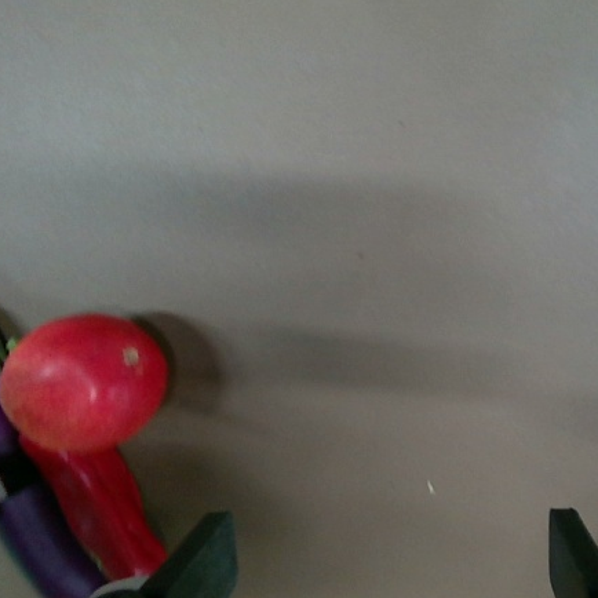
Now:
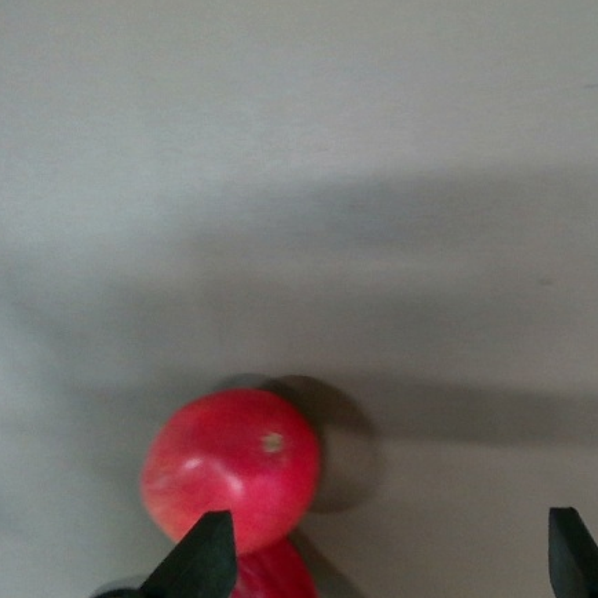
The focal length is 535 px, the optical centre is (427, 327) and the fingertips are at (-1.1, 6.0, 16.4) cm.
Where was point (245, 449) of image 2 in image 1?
[105, 361]
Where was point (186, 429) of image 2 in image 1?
[51, 340]
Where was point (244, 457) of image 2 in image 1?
[104, 367]
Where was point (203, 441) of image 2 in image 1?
[67, 351]
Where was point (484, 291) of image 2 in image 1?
[316, 262]
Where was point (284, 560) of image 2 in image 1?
[113, 466]
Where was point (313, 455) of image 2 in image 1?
[162, 375]
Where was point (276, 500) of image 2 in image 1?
[127, 405]
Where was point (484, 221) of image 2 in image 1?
[320, 211]
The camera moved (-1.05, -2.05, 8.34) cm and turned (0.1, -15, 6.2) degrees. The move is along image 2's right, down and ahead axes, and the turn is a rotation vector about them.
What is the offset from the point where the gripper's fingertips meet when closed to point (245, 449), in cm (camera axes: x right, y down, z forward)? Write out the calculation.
Same point in image 1: (105, 361)
Lens distortion: small
Corrected for the turn = (105, 361) rotated by (-0.1, 15, -6.2) degrees = (278, 382)
Shift in y = 382 - 449 = -67 px
Pixels from centre = 382 - 327 = 55 px
Depth = (focal length * move down - pixels from centre * move ahead) / shift = (535 * (-2.05) - 55 * 8.34) / (-67) = (-1096.75 - 458.7) / (-67) = -1555.45 / (-67) = 23.2 cm
Right of the camera = (x - centre x) * depth / focal length = (245 - 427) * 23.2 / 535 = -7.9 cm
Down from the camera = (y - centre y) * depth / focal length = (449 - 327) * 23.2 / 535 = 5.3 cm
Offset = (right, down, depth) - fingertips = (-7.9, 5.3, 23.2) - (-1.1, 6.0, 16.4) = (-6.8, -0.7, 6.8) cm
Between the fingers? no
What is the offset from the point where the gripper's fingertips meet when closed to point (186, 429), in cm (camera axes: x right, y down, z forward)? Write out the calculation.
Same point in image 1: (51, 340)
Lens distortion: small
Corrected for the turn = (51, 340) rotated by (-0.1, 15, -6.2) degrees = (234, 368)
Shift in y = 368 - 429 = -61 px
Pixels from centre = 368 - 327 = 41 px
Depth = (focal length * move down - pixels from centre * move ahead) / shift = (535 * (-2.05) - 41 * 8.34) / (-61) = (-1096.75 - 341.94) / (-61) = -1438.69 / (-61) = 23.6 cm
Right of the camera = (x - centre x) * depth / focal length = (186 - 427) * 23.6 / 535 = -10.6 cm
Down from the camera = (y - centre y) * depth / focal length = (429 - 327) * 23.6 / 535 = 4.5 cm
Offset = (right, down, depth) - fingertips = (-10.6, 4.5, 23.6) - (-1.1, 6.0, 16.4) = (-9.5, -1.5, 7.2) cm
Between the fingers? no
